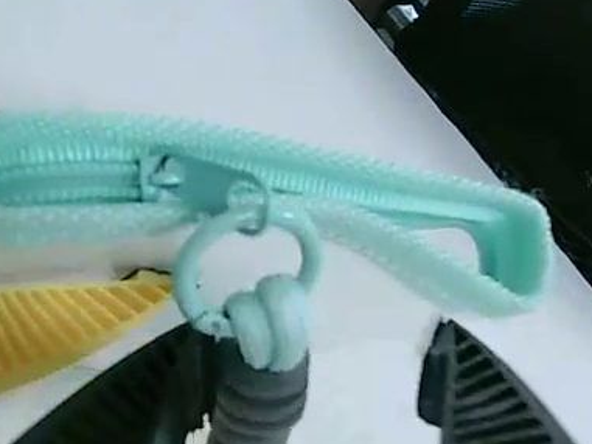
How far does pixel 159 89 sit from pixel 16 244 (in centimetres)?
29.2

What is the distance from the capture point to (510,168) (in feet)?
2.055

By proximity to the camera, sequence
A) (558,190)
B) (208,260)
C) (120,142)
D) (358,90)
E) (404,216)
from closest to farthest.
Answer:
1. (120,142)
2. (404,216)
3. (208,260)
4. (358,90)
5. (558,190)

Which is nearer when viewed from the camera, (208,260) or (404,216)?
(404,216)

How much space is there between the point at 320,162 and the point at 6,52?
0.929 ft

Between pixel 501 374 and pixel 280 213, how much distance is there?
0.046 meters

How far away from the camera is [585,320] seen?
45.3 centimetres

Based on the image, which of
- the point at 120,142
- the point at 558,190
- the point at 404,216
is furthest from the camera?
the point at 558,190

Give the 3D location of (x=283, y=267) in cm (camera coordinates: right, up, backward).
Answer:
(-0.7, -2.4, -36.5)

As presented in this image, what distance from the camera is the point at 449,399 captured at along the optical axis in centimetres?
11.5

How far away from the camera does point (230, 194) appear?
0.116 m

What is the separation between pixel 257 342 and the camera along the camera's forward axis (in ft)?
0.367

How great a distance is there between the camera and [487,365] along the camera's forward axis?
12.4 cm

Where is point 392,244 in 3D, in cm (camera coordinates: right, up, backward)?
(1.8, -0.4, -13.5)

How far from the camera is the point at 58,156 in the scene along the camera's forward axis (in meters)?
0.110

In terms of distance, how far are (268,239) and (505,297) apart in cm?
23.3

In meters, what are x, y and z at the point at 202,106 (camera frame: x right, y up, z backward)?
(-0.053, 0.066, -0.396)

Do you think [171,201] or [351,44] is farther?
[351,44]

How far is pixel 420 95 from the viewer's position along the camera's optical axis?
493 millimetres

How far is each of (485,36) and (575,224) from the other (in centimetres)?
17.7

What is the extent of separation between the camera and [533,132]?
593 millimetres

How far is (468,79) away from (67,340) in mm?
551
